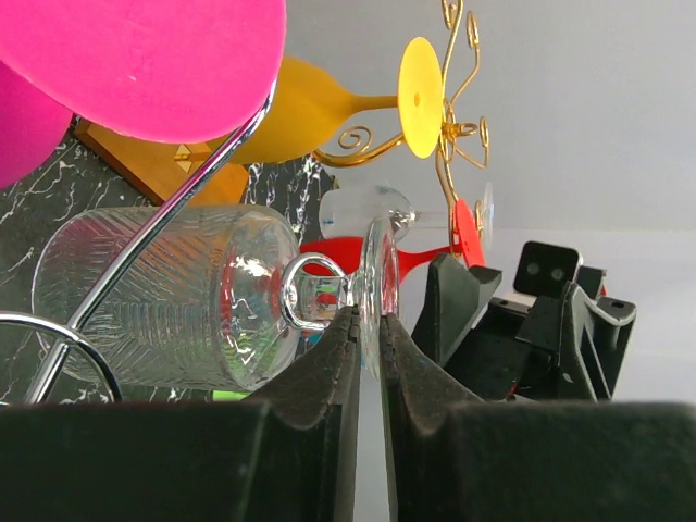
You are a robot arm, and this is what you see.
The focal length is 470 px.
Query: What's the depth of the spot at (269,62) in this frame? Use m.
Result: 0.117 m
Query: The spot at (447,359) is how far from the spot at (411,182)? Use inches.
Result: 26.3 in
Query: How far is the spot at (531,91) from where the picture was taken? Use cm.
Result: 68.6 cm
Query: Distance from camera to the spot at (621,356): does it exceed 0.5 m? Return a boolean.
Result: False
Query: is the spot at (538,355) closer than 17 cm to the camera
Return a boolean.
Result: False
